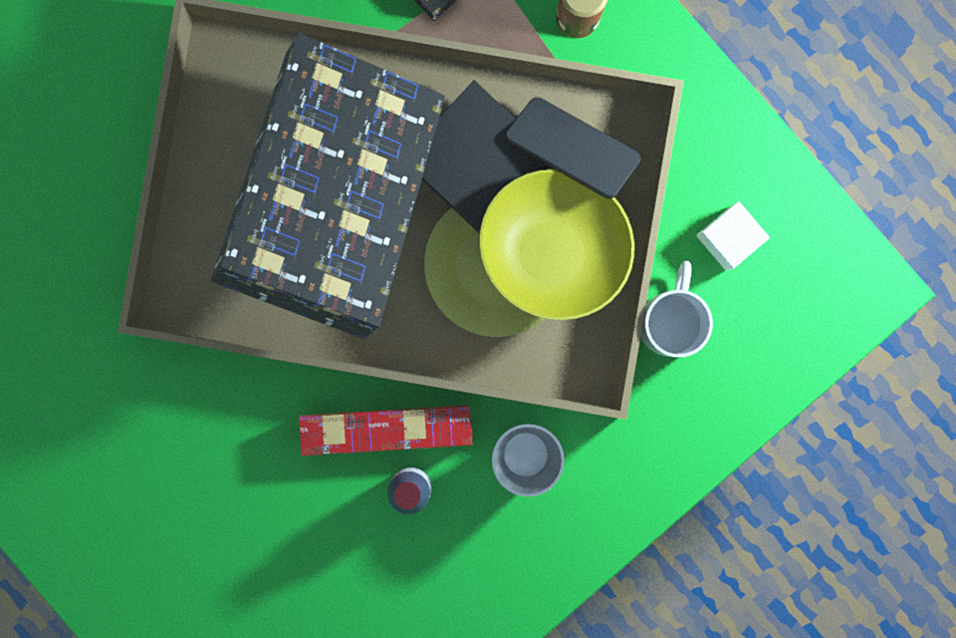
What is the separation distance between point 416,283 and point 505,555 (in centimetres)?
34.5

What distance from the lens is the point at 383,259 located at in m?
1.75

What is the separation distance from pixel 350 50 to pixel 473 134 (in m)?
0.19

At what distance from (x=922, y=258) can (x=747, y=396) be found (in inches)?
33.34

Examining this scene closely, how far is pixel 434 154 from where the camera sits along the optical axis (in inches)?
72.89

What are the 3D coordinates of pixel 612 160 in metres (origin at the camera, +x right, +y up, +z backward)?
(0.157, 0.184, -1.840)

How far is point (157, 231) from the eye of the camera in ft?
6.27

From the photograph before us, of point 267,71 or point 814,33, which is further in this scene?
point 814,33

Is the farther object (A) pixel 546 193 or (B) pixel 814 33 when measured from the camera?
(B) pixel 814 33

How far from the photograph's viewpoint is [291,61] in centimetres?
176.5

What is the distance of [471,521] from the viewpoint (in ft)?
6.26

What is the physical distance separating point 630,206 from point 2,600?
134.3 cm

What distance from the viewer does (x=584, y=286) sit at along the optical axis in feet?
6.05

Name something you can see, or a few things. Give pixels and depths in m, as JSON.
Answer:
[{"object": "cube", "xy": [732, 236], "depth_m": 1.857}, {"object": "box", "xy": [385, 430], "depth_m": 1.867}]

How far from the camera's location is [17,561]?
1907 millimetres

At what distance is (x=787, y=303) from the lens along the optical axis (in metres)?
1.91

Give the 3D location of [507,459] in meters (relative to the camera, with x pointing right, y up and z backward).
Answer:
(0.035, -0.169, -1.905)

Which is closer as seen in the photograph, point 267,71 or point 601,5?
point 601,5
